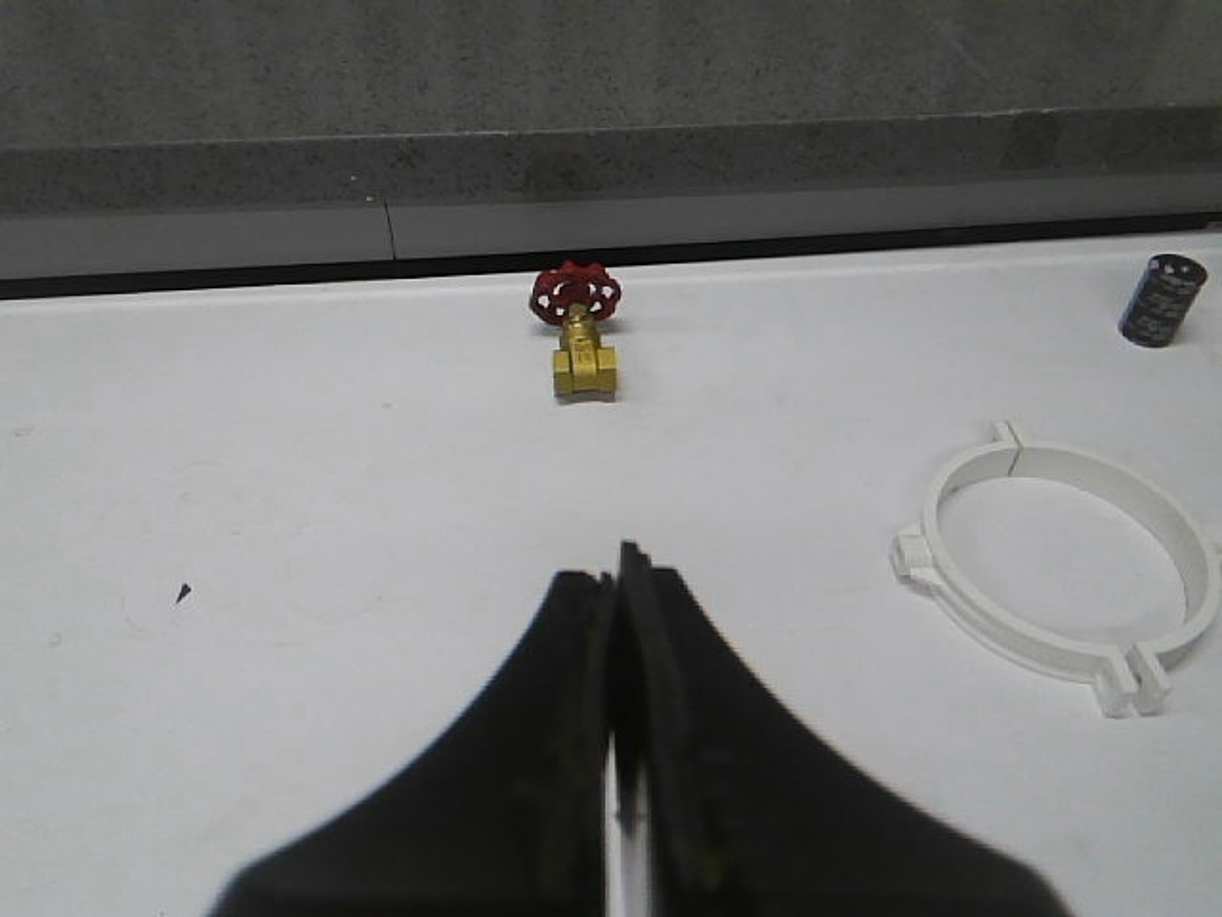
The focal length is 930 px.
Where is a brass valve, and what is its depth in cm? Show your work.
Position in the image: (575, 297)
Edges: (575, 264), (575, 392)
Span in pixels = 392 − 264 = 128 px
Actual span ≈ 7.4 cm
Depth = focal length × actual span ÷ span in pixels = 930 × 7.4 ÷ 128 = 53.8 cm
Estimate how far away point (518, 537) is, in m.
0.438
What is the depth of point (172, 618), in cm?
40.4
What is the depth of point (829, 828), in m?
0.066
